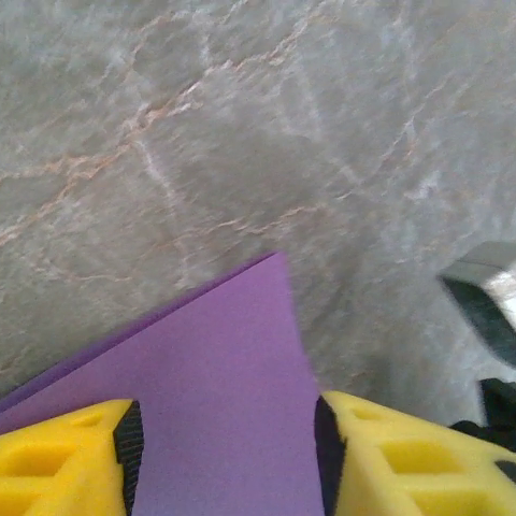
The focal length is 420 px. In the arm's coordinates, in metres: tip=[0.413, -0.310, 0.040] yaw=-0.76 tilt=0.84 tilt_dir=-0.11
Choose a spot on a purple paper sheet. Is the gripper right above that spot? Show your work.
Purple paper sheet: pixel (216, 370)
Going straight down, the gripper lands at: (168, 392)
Gap right in the picture: about 0.016 m
Gap up in the picture: about 0.003 m
Picture right, in the arm's axes = (cos(yaw), sin(yaw)) = (cos(-0.76), sin(-0.76)) = (0.725, -0.689)
Picture up, in the arm's axes = (-sin(yaw), cos(yaw)) = (0.689, 0.725)
Move = gap right * picture right + gap up * picture up = 0.016 * (0.725, -0.689) + 0.003 * (0.689, 0.725) = (0.014, -0.009) m
New position = tip + move = (0.413, -0.310) + (0.014, -0.009) = (0.427, -0.319) m
Distance to move = sqrt(0.014^2 + (-0.009)^2) = 0.017 m
Lined up (within 0.02 m)? 0.017 < 0.02, so yes
